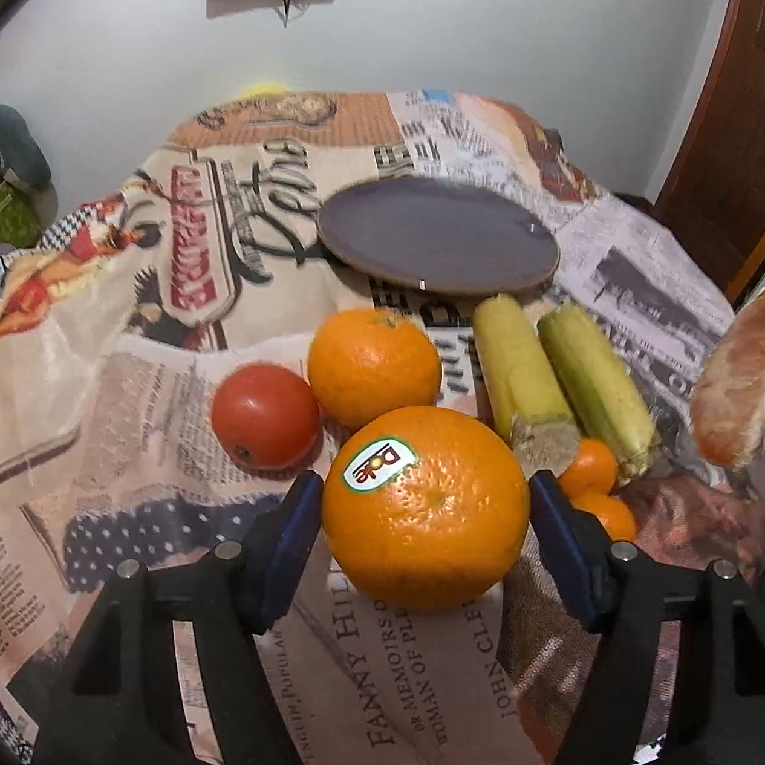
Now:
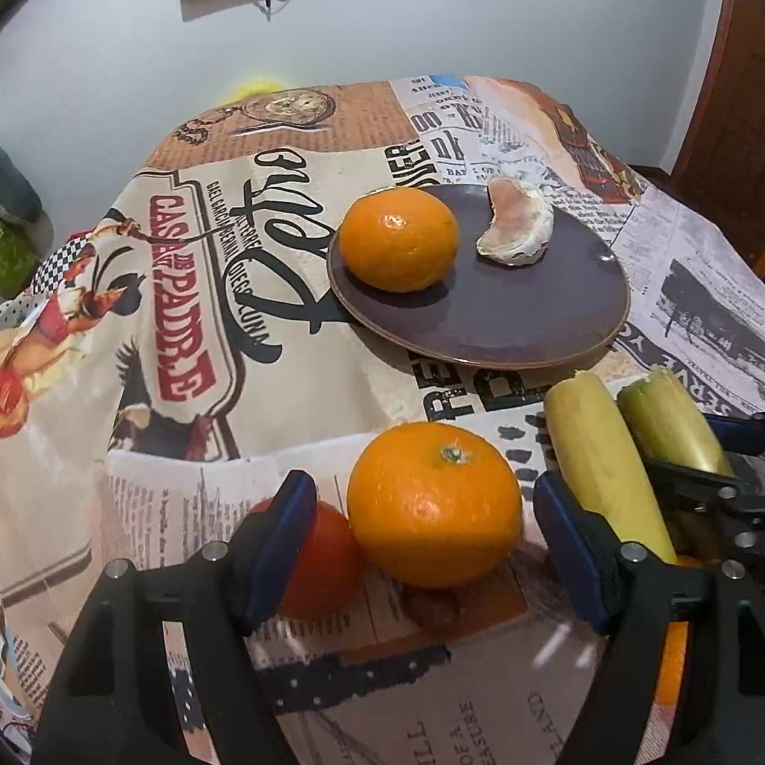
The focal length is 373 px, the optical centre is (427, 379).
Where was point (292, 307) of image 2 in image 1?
[285, 252]
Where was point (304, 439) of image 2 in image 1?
[280, 335]
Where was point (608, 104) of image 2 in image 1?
[597, 131]
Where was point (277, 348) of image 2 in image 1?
[270, 277]
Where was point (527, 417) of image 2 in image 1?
[459, 336]
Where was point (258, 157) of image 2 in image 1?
[266, 145]
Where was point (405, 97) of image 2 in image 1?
[398, 108]
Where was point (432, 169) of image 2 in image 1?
[410, 165]
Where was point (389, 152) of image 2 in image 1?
[377, 150]
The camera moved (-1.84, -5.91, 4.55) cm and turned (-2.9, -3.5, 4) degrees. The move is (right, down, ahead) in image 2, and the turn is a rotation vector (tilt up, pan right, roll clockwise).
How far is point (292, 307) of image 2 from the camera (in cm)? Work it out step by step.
Match in image 1: (285, 252)
Lens distortion: too large to triangulate
Depth by eye: about 20.9 cm
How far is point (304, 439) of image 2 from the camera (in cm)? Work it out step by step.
Match in image 1: (280, 335)
Lens distortion: too large to triangulate
Depth by eye: about 16.7 cm
